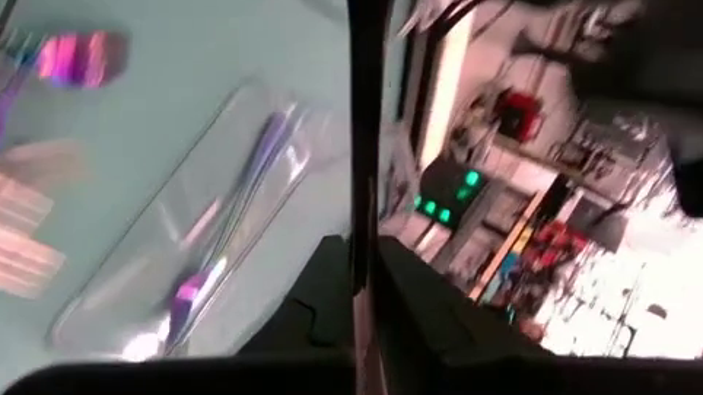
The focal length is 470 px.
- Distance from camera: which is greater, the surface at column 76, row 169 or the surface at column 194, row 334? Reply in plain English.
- Of the surface at column 76, row 169 and the surface at column 194, row 334, the more distant from the viewpoint is the surface at column 194, row 334.
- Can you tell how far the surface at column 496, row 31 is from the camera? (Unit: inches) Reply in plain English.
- The z-distance from the camera to the surface at column 496, row 31 is 135.1 inches.
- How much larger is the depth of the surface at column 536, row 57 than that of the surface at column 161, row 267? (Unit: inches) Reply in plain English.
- The depth of the surface at column 536, row 57 exceeds that of the surface at column 161, row 267 by 150.8 inches.
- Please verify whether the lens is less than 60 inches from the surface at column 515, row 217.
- Nope
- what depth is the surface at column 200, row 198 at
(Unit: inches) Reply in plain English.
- From where the picture was taken, the surface at column 200, row 198 is about 13.1 inches away.
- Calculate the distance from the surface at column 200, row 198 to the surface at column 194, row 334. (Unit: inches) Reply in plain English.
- The segment joining the surface at column 200, row 198 and the surface at column 194, row 334 has a length of 6.0 inches.
